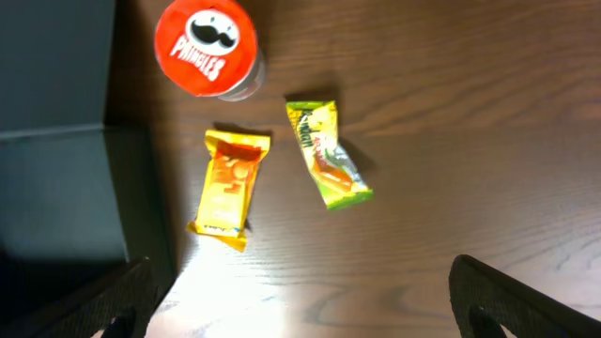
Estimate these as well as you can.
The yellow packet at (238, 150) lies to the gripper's left.
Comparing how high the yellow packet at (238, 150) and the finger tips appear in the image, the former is higher.
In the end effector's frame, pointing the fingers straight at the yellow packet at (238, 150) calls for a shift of 6.1 centimetres to the left and 4.3 centimetres down.
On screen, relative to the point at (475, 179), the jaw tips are lower.
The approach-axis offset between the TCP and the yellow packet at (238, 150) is 21.8 centimetres.
